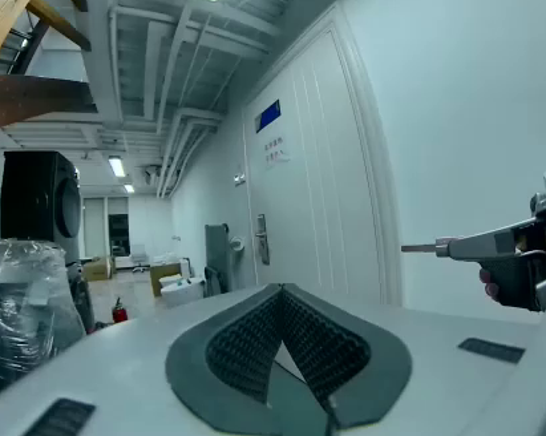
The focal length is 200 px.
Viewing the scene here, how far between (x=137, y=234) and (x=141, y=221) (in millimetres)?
338

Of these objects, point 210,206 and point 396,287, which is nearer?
point 396,287

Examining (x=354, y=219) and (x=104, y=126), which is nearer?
(x=354, y=219)

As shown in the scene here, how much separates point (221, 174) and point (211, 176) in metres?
0.320

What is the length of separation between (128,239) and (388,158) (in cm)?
557.2

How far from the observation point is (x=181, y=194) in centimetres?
398.5

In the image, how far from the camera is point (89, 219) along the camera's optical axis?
381.1 cm

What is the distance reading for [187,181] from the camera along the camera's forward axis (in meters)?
3.407

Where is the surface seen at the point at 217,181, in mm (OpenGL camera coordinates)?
(-618, 395, -2140)

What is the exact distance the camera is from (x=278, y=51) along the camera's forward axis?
106.6 centimetres

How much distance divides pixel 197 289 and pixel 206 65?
295.8 centimetres

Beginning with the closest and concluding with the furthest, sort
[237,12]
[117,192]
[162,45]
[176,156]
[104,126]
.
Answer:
[237,12], [162,45], [104,126], [176,156], [117,192]

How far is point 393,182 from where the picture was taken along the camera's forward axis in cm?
60.4

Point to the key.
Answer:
(419, 247)

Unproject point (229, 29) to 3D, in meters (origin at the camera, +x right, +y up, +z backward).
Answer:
(-0.306, 1.246, -0.979)

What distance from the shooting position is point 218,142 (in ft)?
6.765

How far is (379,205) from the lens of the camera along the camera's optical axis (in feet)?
2.169

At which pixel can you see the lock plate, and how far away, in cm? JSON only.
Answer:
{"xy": [263, 241], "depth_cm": 135.0}

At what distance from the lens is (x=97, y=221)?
392.4 cm
